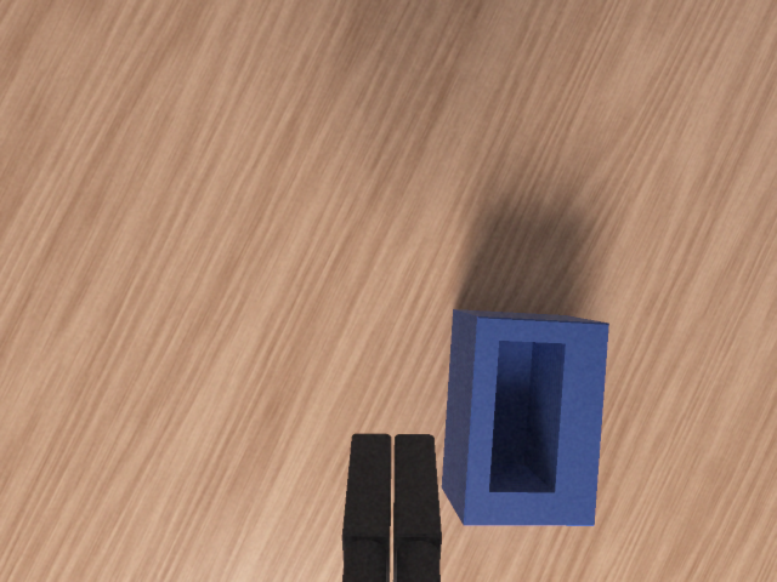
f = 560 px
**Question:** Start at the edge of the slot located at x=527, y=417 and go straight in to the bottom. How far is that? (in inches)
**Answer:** 1.0 inches

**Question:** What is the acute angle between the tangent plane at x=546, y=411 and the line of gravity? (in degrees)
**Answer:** 0°

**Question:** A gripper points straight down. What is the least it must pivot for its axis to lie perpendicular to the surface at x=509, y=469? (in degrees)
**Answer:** 89°

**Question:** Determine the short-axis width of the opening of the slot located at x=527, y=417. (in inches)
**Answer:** 0.8 inches

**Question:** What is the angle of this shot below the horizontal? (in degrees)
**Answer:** 82°

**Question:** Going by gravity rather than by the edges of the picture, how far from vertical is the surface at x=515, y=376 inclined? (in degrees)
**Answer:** 90°

